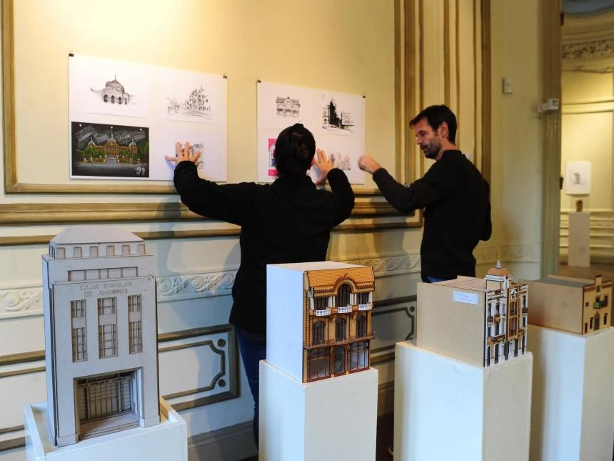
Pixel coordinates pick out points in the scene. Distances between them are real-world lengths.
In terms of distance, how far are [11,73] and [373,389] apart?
1873 millimetres

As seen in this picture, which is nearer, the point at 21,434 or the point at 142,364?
the point at 142,364

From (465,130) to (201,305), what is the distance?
7.78 feet

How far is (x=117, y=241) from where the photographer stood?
1.38 metres

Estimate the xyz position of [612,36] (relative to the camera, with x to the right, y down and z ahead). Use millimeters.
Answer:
(5036, -3194, 8207)

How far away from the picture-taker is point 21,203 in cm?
204

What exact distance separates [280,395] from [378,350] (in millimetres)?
1618

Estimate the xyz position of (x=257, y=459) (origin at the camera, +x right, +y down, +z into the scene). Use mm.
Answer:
(-268, 1233, 2657)

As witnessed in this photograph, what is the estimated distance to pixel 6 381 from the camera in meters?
2.01

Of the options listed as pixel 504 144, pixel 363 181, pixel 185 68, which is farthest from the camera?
pixel 504 144

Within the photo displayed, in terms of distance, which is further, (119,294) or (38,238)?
(38,238)

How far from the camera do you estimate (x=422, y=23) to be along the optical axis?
334 cm

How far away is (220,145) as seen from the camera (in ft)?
8.21

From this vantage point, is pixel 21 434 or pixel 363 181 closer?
pixel 21 434

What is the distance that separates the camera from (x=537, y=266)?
402 centimetres

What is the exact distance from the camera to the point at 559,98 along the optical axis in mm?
4021

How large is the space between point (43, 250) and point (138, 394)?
102 centimetres

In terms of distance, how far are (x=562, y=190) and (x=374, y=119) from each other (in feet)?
24.1

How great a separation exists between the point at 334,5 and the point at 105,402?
8.14 ft

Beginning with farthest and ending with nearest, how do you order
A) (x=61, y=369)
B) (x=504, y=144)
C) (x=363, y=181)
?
(x=504, y=144)
(x=363, y=181)
(x=61, y=369)

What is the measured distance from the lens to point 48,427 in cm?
141

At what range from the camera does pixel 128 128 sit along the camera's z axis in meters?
2.25

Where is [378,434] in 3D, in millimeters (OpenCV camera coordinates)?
(430, 1225, 2962)
